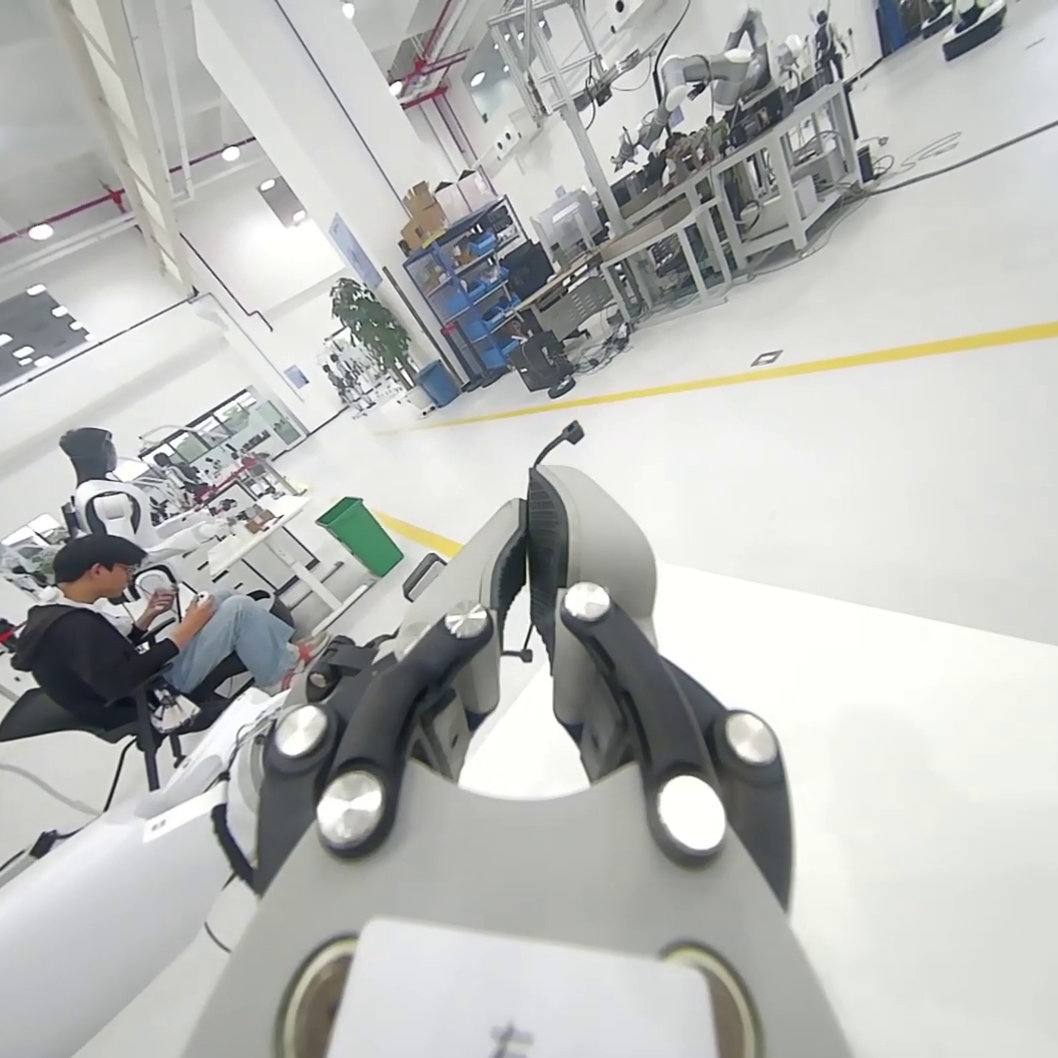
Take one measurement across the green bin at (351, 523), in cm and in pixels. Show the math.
Actual span: about 48.9 cm
Edges: (333, 506), (393, 566)
Apparent span = sqrt((393 - 333)^2 + (566 - 506)^2) = 85 px
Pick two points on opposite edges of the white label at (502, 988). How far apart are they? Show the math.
Actual span: about 3.6 cm
Edges: (347, 988), (706, 988)
Apparent span = 706 - 347 = 359 px
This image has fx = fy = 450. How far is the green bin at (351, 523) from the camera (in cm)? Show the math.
Depth = focal length * actual span / apparent span = 450 * 48.9 / 85 = 258.9 cm
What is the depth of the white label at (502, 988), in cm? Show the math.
Depth = focal length * actual span / apparent span = 450 * 3.6 / 359 = 4.5 cm
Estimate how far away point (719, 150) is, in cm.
325.3
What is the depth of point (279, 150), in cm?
492.1
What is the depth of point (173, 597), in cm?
217.4
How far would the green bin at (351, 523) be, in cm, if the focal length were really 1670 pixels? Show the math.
Depth = focal length * actual span / apparent span = 1670 * 48.9 / 85 = 960.7 cm
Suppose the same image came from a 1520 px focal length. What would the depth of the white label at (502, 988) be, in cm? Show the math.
Depth = focal length * actual span / apparent span = 1520 * 3.6 / 359 = 15.2 cm
